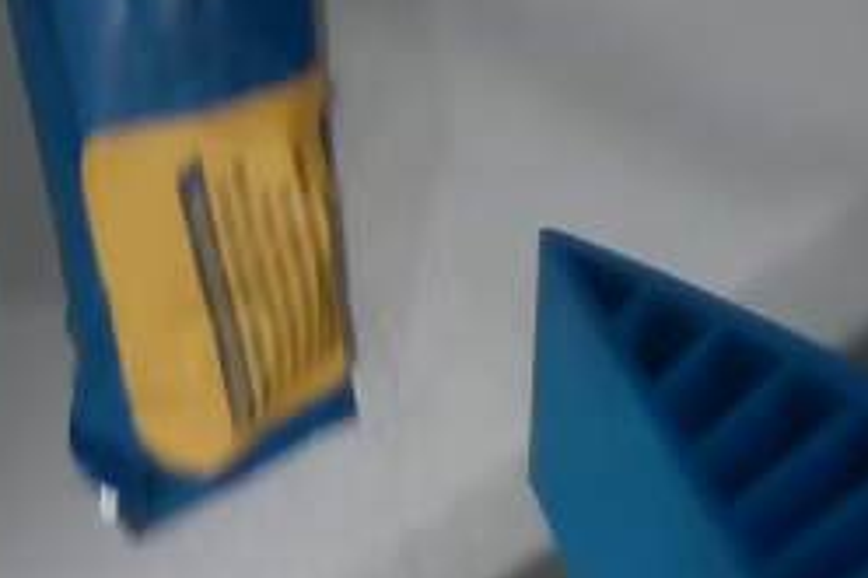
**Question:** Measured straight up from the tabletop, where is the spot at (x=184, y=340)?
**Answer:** 29 millimeters

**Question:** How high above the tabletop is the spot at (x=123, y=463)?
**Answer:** 26 millimeters

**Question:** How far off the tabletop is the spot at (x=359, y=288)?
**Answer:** 0 millimeters

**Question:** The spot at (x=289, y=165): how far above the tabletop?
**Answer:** 26 millimeters

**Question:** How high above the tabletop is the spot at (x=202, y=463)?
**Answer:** 27 millimeters

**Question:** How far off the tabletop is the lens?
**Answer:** 269 millimeters

